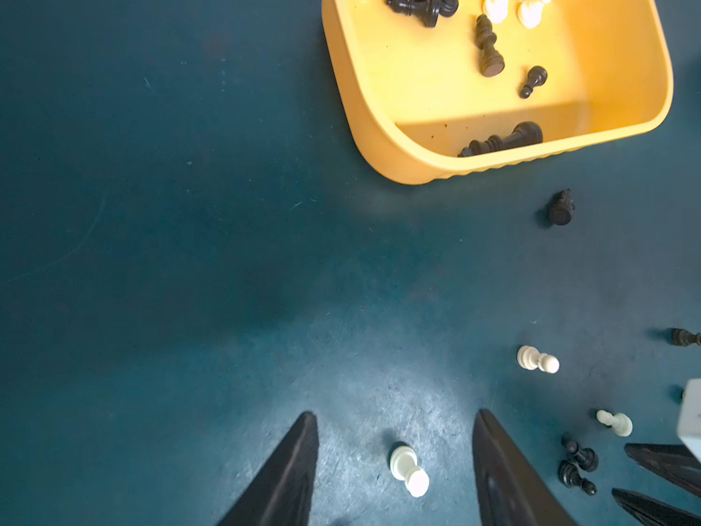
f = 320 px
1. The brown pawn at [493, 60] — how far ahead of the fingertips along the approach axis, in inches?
8.3in or so.
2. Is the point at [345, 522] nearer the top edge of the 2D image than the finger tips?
No.
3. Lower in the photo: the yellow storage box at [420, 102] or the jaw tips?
In the photo, the jaw tips appear lower than the yellow storage box at [420, 102].
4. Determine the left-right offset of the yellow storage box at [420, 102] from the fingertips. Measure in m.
Roughly 0.019m to the right.
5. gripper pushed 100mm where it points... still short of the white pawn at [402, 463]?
No
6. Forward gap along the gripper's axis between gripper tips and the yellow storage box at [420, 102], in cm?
18.5cm forward.
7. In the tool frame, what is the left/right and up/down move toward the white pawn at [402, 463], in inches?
Move the gripper 0.2in to the right and 3.8in down.
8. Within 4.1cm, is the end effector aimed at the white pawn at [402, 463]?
No
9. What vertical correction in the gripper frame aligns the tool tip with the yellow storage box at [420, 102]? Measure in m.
Move 0.079m up.
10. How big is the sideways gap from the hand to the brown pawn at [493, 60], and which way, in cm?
About 7.4cm to the right, I think.
